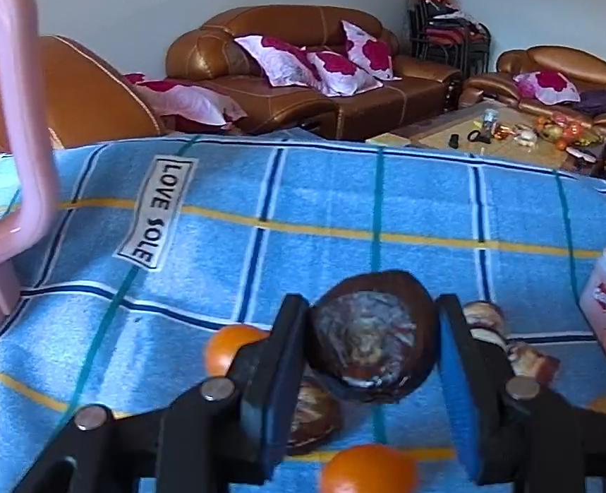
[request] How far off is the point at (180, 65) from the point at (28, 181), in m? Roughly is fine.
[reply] 2.2
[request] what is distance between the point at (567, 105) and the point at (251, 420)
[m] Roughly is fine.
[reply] 3.4
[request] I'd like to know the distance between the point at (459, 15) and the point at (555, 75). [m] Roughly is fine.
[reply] 1.1
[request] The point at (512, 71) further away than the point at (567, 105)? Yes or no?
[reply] yes
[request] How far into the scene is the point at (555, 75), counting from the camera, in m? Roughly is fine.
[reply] 2.8
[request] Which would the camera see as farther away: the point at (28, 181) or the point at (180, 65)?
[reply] point at (180, 65)
